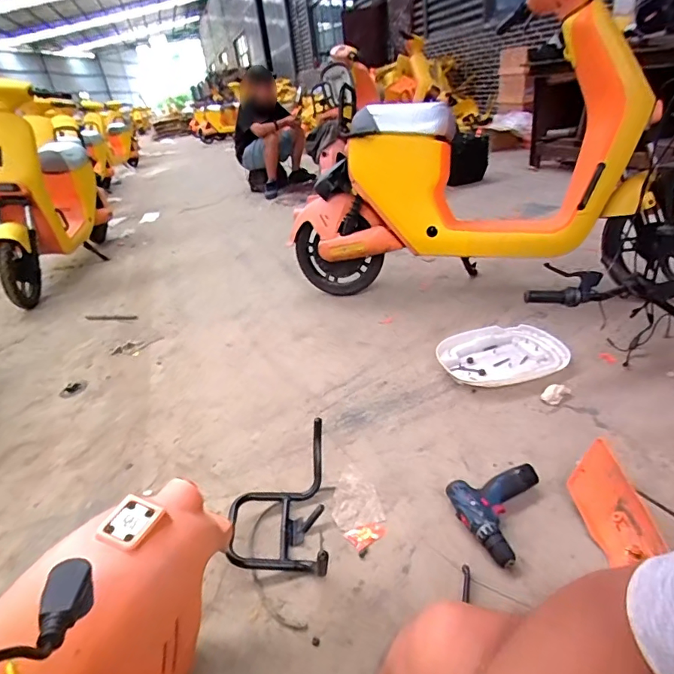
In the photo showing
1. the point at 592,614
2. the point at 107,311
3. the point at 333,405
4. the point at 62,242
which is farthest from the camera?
the point at 62,242

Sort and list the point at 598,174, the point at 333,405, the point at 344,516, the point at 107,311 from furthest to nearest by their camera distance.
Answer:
the point at 107,311 → the point at 598,174 → the point at 333,405 → the point at 344,516

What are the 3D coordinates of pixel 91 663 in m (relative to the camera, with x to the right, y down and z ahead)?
(-0.232, 0.309, 0.423)

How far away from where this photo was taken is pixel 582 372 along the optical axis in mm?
1275

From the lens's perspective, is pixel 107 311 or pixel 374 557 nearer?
pixel 374 557

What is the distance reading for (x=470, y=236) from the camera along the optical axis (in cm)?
166.8

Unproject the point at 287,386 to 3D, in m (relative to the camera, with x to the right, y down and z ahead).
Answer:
(-0.157, 0.157, 1.426)

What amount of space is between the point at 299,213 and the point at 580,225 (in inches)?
42.32

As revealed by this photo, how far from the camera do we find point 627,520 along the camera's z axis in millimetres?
832

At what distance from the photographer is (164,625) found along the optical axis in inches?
19.46

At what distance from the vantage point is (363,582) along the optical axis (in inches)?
32.71

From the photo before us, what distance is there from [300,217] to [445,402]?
1.043m

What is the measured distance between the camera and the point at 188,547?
0.566m

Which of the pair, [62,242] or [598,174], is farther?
[62,242]

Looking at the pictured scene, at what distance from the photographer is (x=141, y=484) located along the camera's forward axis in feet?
3.741

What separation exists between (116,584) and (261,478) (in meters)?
0.626

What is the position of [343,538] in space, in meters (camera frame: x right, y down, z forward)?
(0.013, 0.409, 0.909)

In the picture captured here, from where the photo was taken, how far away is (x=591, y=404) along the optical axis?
3.819 feet

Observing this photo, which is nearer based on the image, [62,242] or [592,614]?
[592,614]

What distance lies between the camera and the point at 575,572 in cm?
80.5

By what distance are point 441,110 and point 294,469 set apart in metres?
1.465

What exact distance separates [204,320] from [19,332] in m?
0.939

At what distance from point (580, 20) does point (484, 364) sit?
3.863ft
